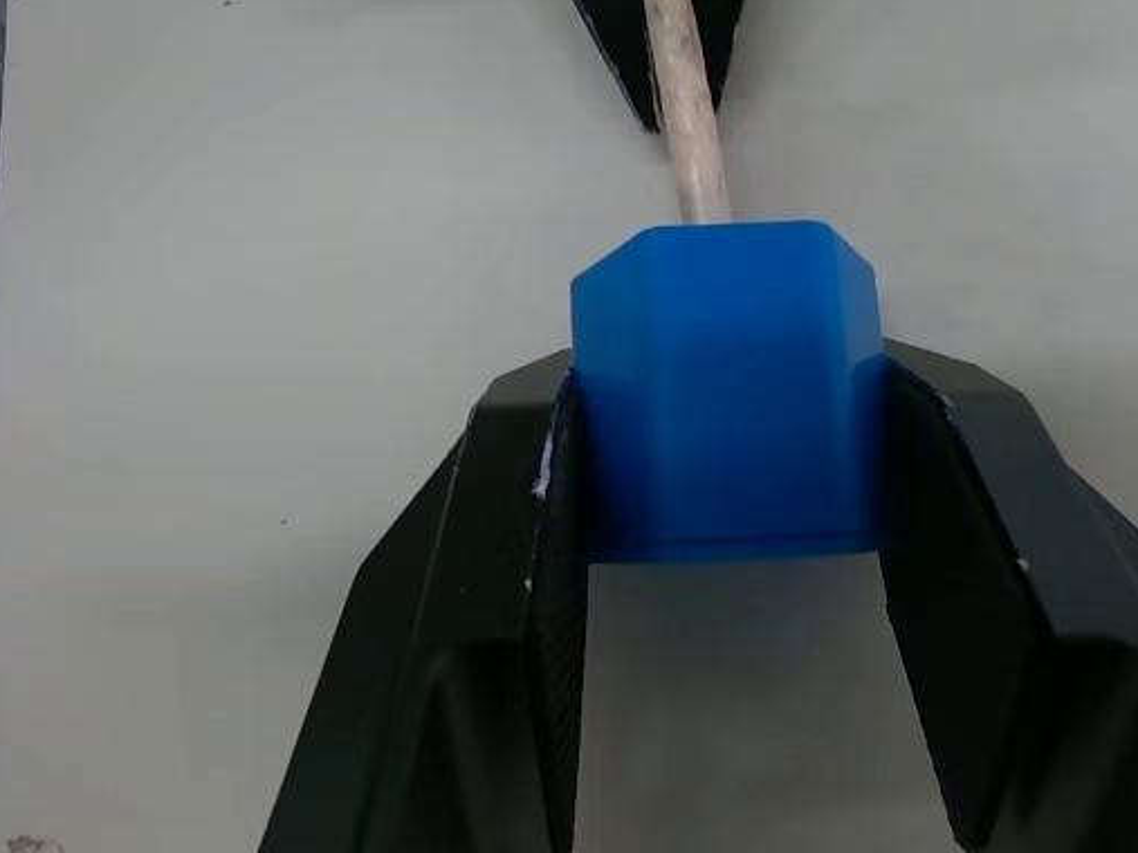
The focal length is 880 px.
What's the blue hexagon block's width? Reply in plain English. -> Looks like 2.8 centimetres.
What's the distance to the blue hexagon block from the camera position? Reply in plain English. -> It's 7.8 centimetres away.
